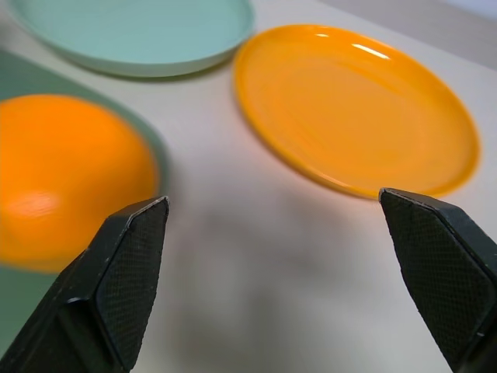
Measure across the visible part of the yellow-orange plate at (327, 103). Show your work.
True size: about 19.8 cm
Opposite edges: (235, 65), (475, 164)
Size in pixels = sqrt((475 - 235)^2 + (164 - 65)^2) = 260 px
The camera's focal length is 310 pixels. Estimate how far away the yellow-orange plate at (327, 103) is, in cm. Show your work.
Depth = focal length * true size / size in pixels = 310 * 19.8 / 260 = 23.6 cm
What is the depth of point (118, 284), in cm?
6.5
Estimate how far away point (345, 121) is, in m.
0.247
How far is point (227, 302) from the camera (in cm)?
14.0
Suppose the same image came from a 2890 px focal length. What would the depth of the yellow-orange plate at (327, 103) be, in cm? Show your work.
Depth = focal length * true size / size in pixels = 2890 * 19.8 / 260 = 220.1 cm
